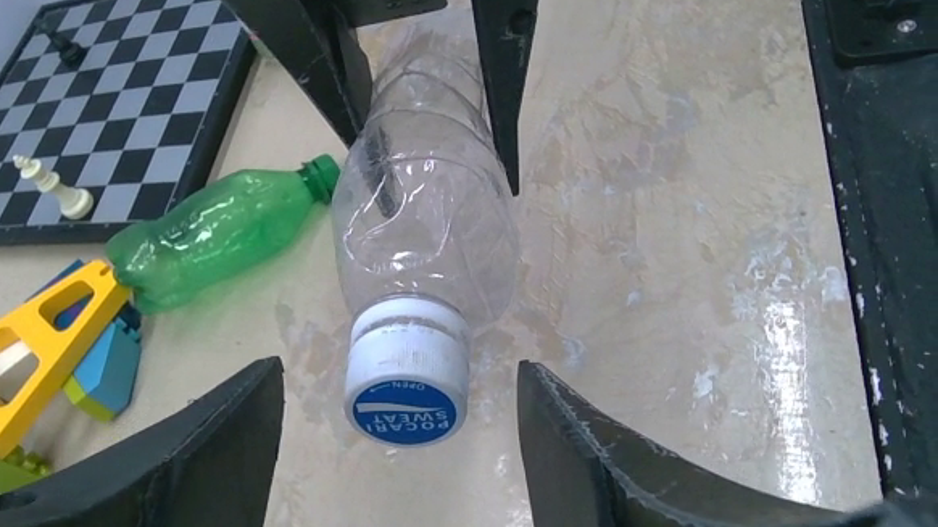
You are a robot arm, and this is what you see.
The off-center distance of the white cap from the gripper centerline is 0.1 in to the right.
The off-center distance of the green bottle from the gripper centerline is 4.6 in to the left.
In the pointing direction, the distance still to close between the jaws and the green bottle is 8.8 in.
